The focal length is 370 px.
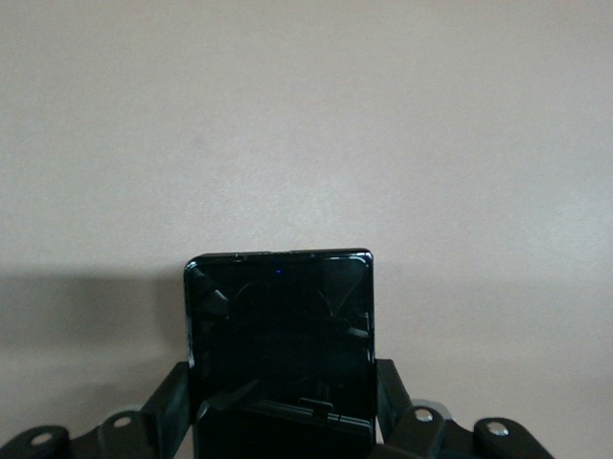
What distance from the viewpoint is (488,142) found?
0.732 ft

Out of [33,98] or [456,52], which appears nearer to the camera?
[33,98]

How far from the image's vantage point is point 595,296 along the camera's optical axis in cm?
24.0

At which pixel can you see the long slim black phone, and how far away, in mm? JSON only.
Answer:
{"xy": [279, 348], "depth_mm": 139}

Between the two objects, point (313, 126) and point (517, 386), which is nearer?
point (313, 126)

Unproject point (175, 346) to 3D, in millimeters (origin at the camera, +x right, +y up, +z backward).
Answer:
(-62, -52, -171)

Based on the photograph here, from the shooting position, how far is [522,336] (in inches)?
8.78

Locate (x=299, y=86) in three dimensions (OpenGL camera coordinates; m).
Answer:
(-0.005, 0.077, -0.193)

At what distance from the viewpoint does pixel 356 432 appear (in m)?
0.14

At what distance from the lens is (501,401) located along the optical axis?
0.22 meters

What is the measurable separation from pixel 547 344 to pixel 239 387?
0.20 meters

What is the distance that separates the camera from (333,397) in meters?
0.14

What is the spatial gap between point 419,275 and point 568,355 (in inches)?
4.65

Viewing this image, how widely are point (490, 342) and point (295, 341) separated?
13.8cm

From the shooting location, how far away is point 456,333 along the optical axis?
211mm

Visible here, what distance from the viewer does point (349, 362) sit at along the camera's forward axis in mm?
141

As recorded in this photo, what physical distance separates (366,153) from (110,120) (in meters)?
0.13

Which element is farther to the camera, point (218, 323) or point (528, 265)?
point (528, 265)
